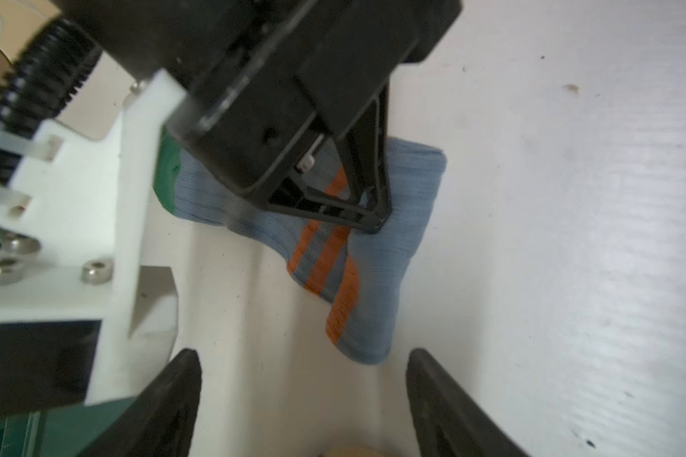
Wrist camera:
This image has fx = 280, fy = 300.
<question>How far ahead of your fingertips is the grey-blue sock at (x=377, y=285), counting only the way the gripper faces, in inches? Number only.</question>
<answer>1.6</answer>
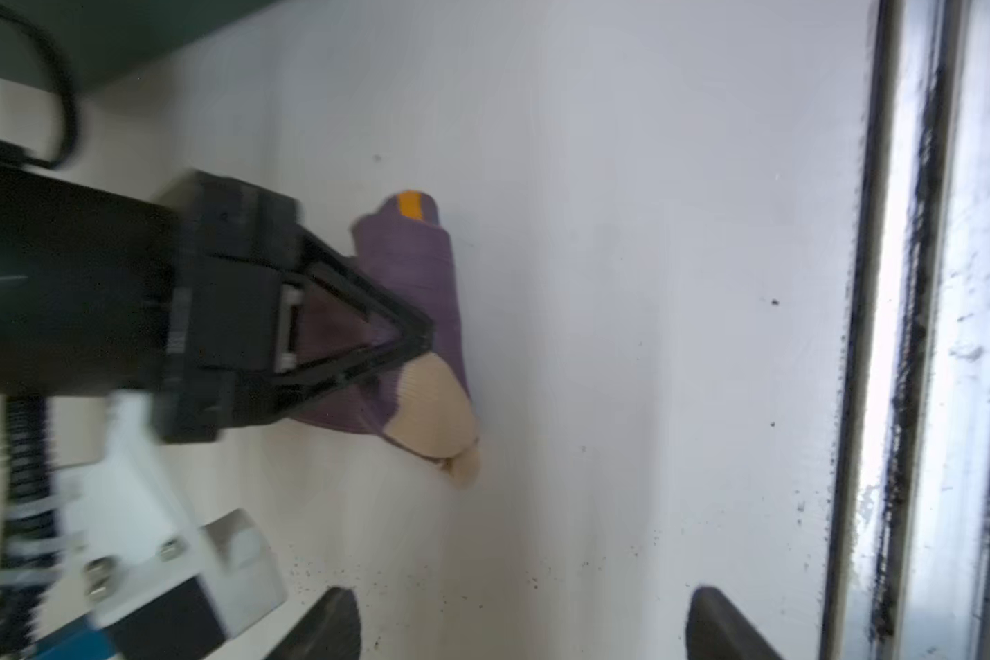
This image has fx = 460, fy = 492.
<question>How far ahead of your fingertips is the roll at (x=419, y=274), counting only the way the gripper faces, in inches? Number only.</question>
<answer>5.6</answer>
